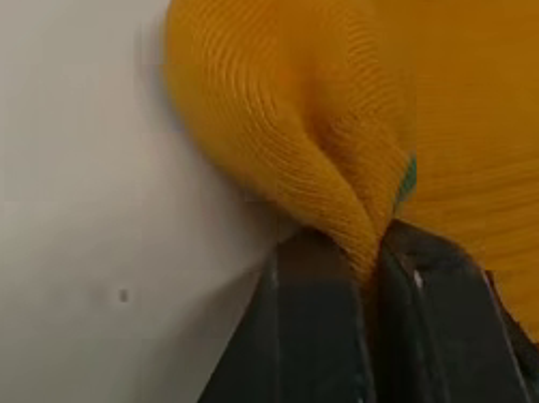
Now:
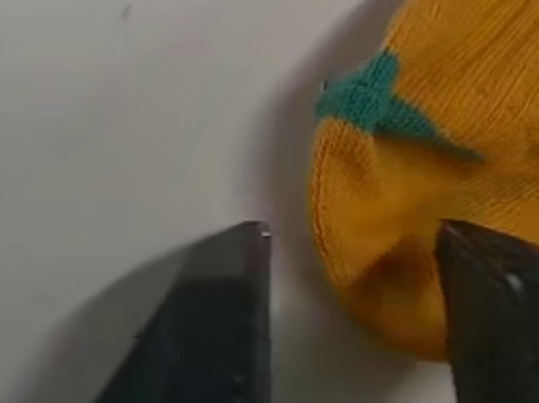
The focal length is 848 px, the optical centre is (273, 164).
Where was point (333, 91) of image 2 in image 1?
moved
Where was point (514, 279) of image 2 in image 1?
on the gripper
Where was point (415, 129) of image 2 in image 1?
moved
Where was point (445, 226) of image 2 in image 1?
on the gripper
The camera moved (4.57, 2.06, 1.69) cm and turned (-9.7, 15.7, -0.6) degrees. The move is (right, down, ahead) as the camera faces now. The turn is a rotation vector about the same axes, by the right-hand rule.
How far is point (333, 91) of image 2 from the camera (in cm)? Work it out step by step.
Same point in image 1: it moved, so can't triangulate
Depth by eye: about 10.4 cm
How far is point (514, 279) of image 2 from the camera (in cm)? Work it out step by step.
Same point in image 1: it moves with the camera, so can't triangulate
Depth by eye: about 7.8 cm
